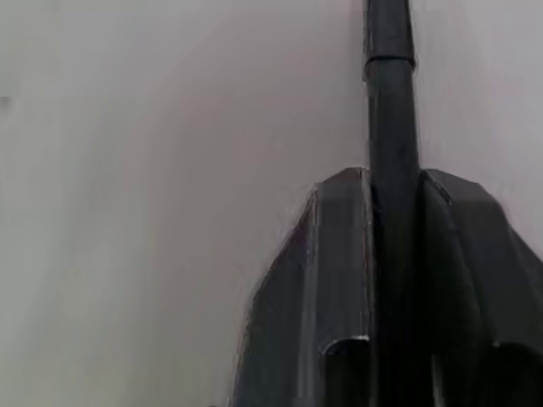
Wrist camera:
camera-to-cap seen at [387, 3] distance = 10.3 centimeters.
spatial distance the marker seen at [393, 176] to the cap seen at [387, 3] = 3.6 centimeters.
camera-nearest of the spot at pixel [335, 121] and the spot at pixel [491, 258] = The spot at pixel [491, 258].
